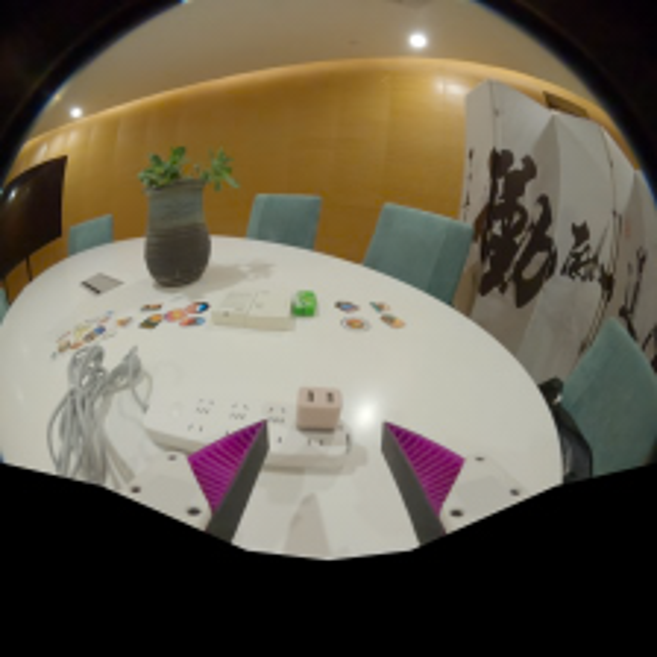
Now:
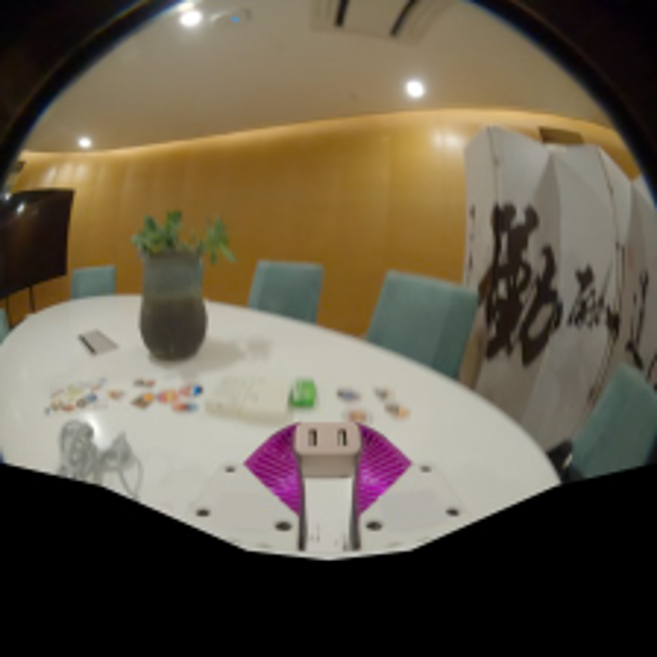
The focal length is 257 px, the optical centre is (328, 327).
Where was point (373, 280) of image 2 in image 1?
[371, 212]
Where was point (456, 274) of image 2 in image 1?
[452, 209]
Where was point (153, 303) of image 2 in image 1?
[160, 231]
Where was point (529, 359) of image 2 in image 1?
[523, 302]
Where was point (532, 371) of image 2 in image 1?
[525, 312]
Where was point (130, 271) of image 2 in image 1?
[125, 219]
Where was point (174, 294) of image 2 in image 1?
[179, 221]
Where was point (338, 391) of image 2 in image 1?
[337, 303]
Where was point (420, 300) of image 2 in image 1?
[417, 230]
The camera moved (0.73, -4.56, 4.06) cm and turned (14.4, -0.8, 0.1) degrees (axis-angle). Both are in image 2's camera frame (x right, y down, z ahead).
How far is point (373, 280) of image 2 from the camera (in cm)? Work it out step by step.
In image 1: (371, 212)
Lens distortion: too large to triangulate
Estimated depth ≈ 244.7 cm
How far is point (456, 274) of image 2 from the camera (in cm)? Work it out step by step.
In image 1: (452, 209)
Lens distortion: too large to triangulate
Estimated depth ≈ 199.8 cm
